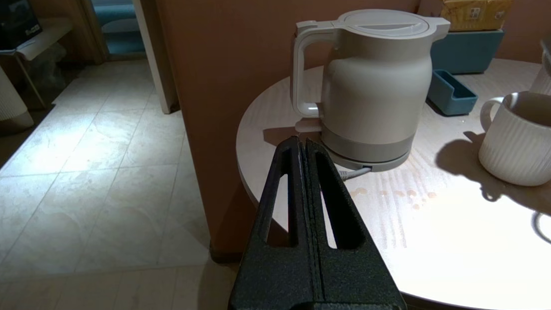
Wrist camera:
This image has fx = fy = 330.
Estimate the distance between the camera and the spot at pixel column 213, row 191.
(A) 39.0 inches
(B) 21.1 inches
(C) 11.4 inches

A

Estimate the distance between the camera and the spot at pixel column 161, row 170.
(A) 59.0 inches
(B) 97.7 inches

A

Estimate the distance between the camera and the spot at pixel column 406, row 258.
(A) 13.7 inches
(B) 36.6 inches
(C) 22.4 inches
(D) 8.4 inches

A

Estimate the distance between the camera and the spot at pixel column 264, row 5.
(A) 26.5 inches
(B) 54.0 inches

A

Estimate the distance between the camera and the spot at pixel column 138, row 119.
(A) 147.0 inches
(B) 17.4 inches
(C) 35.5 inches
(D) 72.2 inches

D

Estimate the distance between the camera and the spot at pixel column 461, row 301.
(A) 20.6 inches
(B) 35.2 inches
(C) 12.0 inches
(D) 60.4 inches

C

